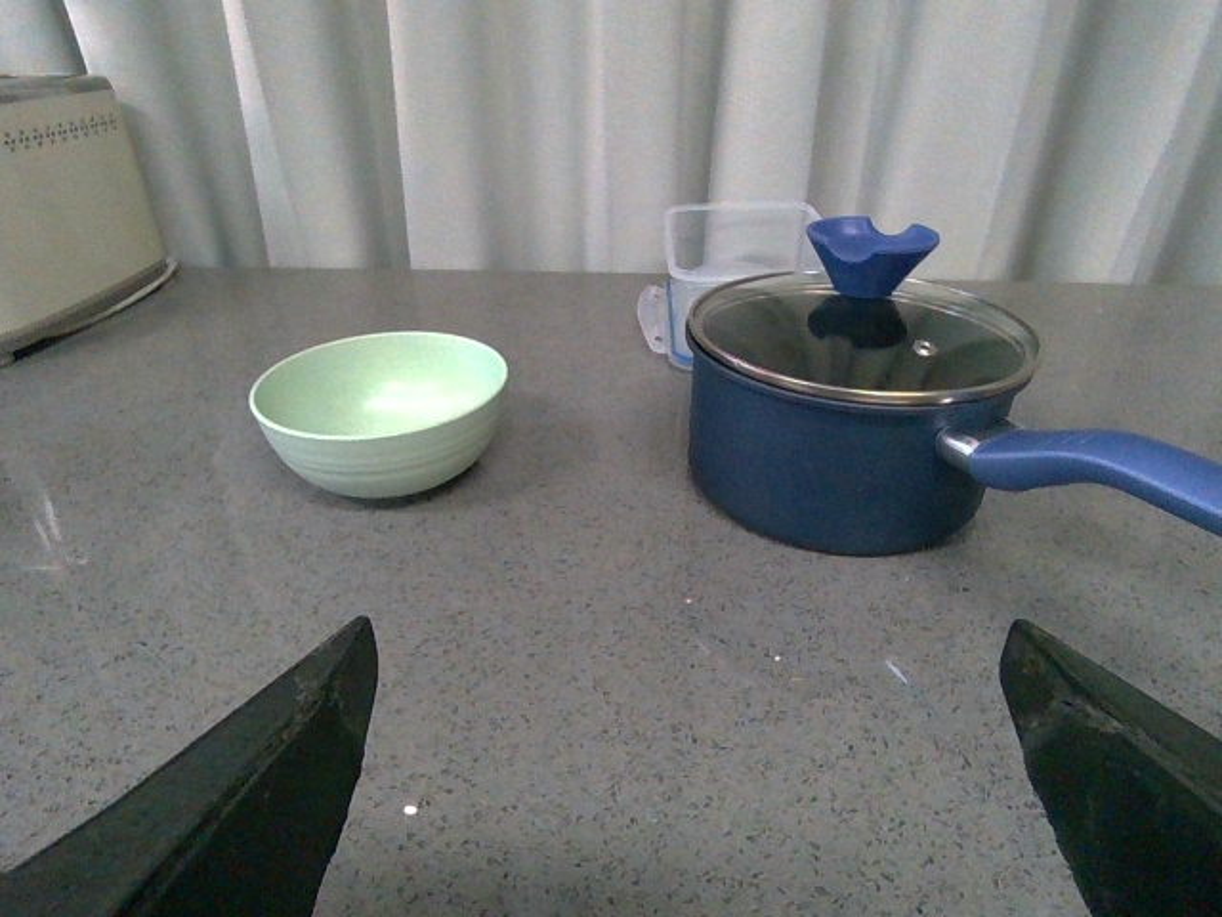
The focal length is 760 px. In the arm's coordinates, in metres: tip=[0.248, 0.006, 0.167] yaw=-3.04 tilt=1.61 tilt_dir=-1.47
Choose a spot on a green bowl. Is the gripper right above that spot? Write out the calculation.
Green bowl: pixel (379, 409)
Spot straight below the gripper: below the picture
Gap right in the picture ≈ -0.157 m
Gap up in the picture ≈ 0.351 m
Picture right, in the arm's axes = (cos(yaw), sin(yaw)) = (cos(-3.04), sin(-3.04)) = (-0.995, -0.101)
Picture up, in the arm's axes = (-sin(yaw), cos(yaw)) = (0.101, -0.995)
Move = gap right · picture right + gap up · picture up = -0.157 · (-0.995, -0.101) + 0.351 · (0.101, -0.995) = (0.192, -0.333) m
New position = tip + move = (0.248, 0.006) + (0.192, -0.333) = (0.440, -0.327) m
Length of the move = √(0.192² + (-0.333)²) = 0.384 m
Lined up (within 0.02 m)? 0.384 ≥ 0.02, so no
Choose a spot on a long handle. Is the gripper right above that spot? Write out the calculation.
Long handle: pixel (1087, 465)
Spot straight below the gripper: below the picture
Gap right in the picture ≈ 0.160 m
Gap up in the picture ≈ 0.164 m
Picture right, in the arm's axes = (cos(yaw), sin(yaw)) = (cos(-3.04), sin(-3.04)) = (-0.995, -0.101)
Picture up, in the arm's axes = (-sin(yaw), cos(yaw)) = (0.101, -0.995)
Move = gap right · picture right + gap up · picture up = 0.160 · (-0.995, -0.101) + 0.164 · (0.101, -0.995) = (-0.143, -0.179) m
New position = tip + move = (0.248, 0.006) + (-0.143, -0.179) = (0.105, -0.173) m
Length of the move = √((-0.143)² + (-0.179)²) = 0.229 m
Lined up (within 0.02 m)? 0.229 ≥ 0.02, so no
